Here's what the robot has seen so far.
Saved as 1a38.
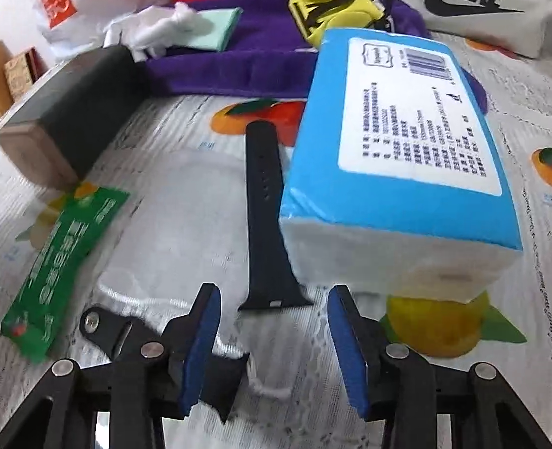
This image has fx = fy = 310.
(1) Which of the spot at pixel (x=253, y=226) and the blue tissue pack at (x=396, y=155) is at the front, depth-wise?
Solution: the blue tissue pack at (x=396, y=155)
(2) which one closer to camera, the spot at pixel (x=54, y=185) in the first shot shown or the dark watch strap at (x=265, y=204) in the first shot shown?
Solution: the dark watch strap at (x=265, y=204) in the first shot shown
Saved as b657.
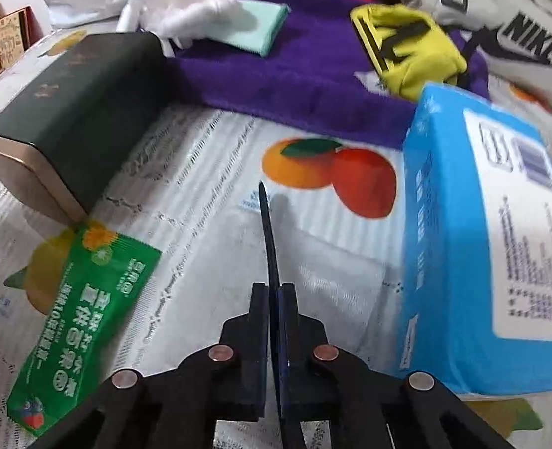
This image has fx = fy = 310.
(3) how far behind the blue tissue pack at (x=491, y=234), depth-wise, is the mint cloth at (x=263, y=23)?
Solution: approx. 14.3 centimetres
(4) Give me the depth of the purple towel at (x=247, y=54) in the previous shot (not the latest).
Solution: approx. 20.5 centimetres
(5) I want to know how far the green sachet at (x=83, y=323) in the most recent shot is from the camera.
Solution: approx. 12.2 centimetres
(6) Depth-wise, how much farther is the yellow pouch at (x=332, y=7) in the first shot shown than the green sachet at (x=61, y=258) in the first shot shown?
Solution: approx. 6.9 centimetres
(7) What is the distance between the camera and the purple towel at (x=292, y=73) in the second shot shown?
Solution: approx. 17.3 centimetres
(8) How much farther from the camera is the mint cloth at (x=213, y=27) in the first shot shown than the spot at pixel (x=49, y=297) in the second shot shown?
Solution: 15.1 centimetres
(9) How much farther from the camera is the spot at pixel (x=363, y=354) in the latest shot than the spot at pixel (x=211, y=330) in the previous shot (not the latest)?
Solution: 3.3 centimetres
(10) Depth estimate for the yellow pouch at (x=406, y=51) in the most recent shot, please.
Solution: approx. 18.6 centimetres
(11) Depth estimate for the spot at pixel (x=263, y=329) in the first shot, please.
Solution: approx. 12.9 centimetres
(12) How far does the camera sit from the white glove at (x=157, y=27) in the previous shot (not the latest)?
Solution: approx. 24.7 centimetres
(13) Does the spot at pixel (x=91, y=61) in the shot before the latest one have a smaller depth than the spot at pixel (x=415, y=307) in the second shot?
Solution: no
